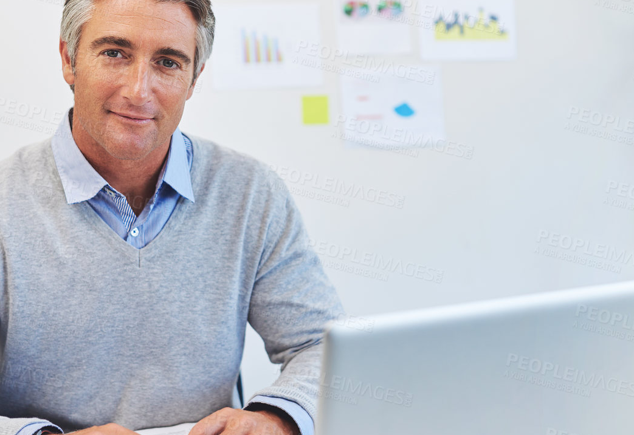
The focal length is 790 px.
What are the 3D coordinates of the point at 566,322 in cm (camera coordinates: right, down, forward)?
(23, 10, 72)

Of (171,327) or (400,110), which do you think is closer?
(171,327)

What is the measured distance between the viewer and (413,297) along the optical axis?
265 cm

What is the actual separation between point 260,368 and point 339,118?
83 centimetres

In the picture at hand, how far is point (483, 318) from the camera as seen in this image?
0.68 meters

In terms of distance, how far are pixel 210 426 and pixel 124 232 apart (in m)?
0.47

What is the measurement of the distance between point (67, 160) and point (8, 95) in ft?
3.29

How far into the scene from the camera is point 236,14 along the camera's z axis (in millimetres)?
2417

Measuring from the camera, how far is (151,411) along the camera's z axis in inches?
53.5

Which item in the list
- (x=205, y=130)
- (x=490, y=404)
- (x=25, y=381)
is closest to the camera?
(x=490, y=404)

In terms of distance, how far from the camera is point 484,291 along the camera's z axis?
2725 millimetres

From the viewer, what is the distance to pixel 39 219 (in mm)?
1309

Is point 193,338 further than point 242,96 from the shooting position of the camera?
No

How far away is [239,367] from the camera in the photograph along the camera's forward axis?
1.48 m

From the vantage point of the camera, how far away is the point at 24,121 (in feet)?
7.34

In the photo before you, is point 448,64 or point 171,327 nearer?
point 171,327

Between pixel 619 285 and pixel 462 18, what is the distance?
78.9 inches

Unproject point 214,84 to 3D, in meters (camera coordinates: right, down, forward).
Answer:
(-0.31, -0.41, 2.41)

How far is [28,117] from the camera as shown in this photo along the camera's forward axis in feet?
7.36

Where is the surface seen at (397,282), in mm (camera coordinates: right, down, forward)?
(267, 215, 2625)

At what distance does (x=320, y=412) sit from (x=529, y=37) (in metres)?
2.31

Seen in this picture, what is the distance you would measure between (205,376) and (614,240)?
1940 mm

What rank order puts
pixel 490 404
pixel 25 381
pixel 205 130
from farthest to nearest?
pixel 205 130, pixel 25 381, pixel 490 404
